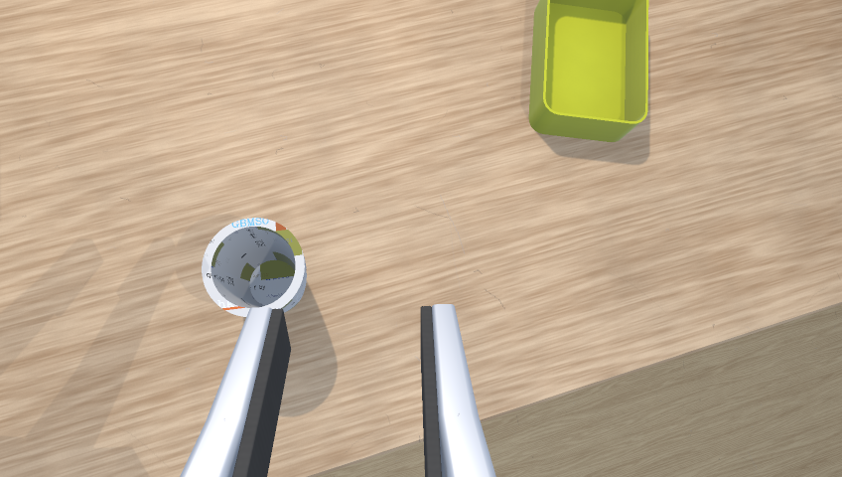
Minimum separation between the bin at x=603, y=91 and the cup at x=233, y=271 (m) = 0.190m
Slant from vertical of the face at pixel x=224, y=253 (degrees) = 3 degrees
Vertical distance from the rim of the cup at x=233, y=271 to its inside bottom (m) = 0.073m
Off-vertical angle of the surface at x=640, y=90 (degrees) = 1 degree
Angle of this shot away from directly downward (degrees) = 13 degrees
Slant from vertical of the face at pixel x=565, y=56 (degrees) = 90 degrees
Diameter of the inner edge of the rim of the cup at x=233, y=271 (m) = 0.044m
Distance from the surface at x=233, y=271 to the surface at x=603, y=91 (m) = 0.294m
